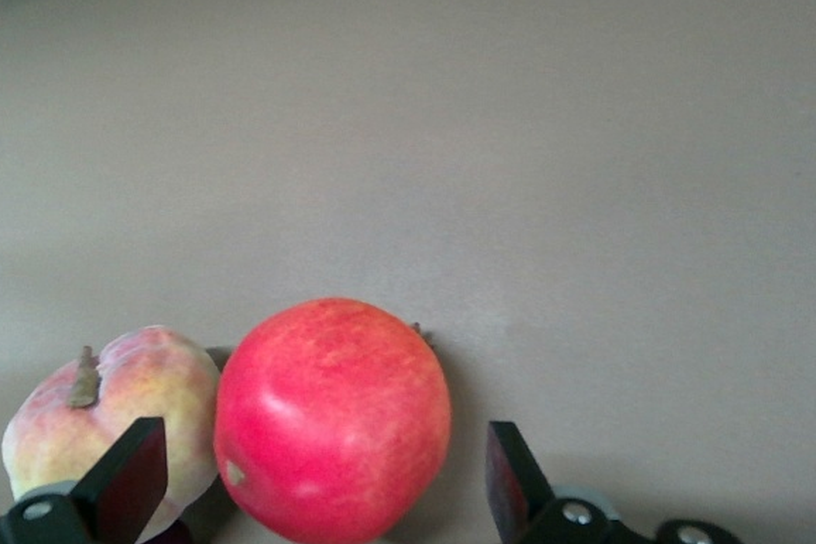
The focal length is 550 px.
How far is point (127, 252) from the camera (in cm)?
29.7
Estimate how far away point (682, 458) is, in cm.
18.6
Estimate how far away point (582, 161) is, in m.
0.23
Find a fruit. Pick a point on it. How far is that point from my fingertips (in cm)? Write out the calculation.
Where the fingertips would meet: pixel (331, 433), depth ~ 16.4 cm
Fruit: pixel (333, 409), depth ~ 15.1 cm
Ahead = object depth - fingertip depth = 15.1 - 16.4 = -1.3 cm
Right of the fingertips ~ 0.1 cm
Down from the fingertips ~ -1.1 cm
Total distance = sqrt(ahead**2 + right**2 + down**2) = sqrt((-1.3)**2 + 0.1**2 + (-1.1)**2) = 1.7 cm
